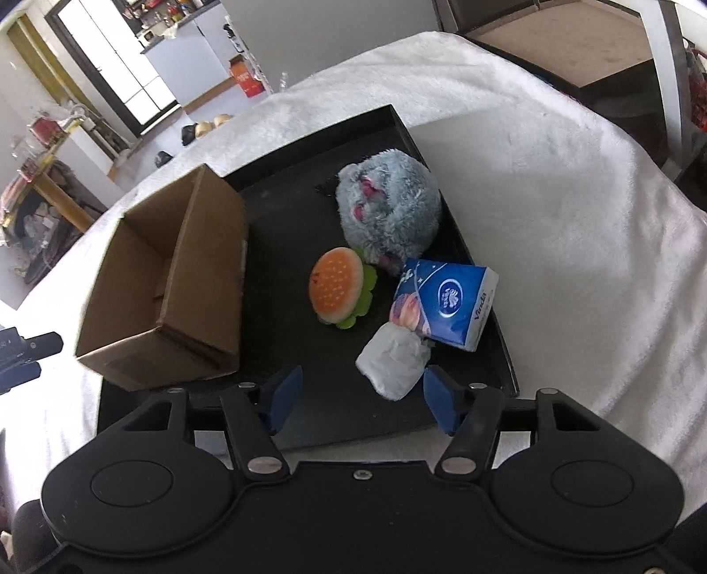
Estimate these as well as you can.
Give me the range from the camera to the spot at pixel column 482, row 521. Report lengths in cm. 4.1 cm
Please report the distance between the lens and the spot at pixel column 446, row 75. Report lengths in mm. 384 mm
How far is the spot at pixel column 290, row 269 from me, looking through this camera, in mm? 291 mm
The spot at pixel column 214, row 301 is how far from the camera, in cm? 23.6 cm
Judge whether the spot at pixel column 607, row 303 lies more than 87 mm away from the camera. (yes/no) yes
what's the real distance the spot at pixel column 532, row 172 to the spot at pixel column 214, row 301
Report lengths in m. 0.292 m
